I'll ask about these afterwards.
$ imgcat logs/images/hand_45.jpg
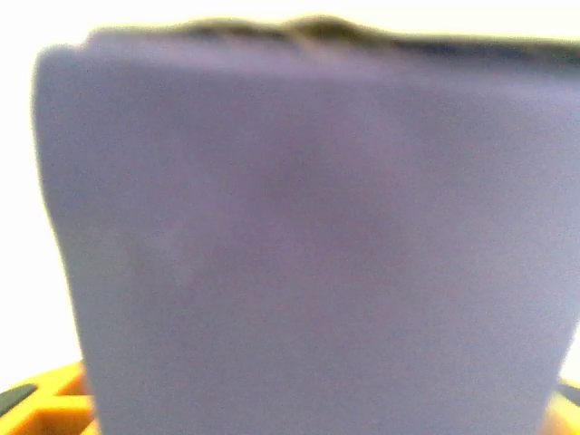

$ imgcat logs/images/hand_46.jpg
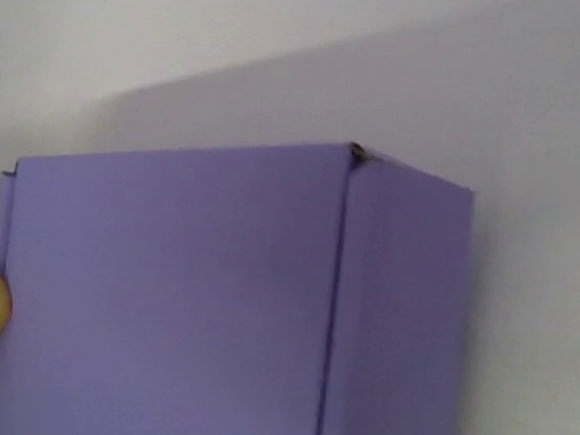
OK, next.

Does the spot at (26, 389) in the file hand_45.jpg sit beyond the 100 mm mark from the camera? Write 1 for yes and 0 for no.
0
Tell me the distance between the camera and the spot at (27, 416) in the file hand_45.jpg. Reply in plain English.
Roughly 56 mm from the viewpoint.
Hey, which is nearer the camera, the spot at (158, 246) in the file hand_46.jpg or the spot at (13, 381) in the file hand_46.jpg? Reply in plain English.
The nearer one is the spot at (158, 246) in the file hand_46.jpg.
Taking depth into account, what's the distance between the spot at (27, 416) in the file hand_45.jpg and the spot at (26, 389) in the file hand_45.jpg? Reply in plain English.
9 mm or so.
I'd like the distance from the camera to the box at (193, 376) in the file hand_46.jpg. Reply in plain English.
Looks like 136 mm.
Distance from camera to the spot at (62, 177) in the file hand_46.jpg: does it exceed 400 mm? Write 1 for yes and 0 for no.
0
